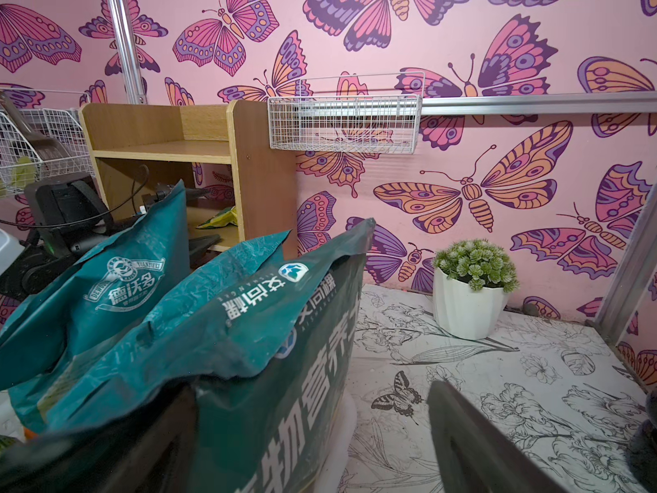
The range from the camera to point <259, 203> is 51.6 cm.
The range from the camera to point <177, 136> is 68.0 cm.
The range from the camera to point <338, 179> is 70.3 cm.
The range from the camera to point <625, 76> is 50.3 cm.
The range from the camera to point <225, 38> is 66.4 cm.
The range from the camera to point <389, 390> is 45.4 cm.
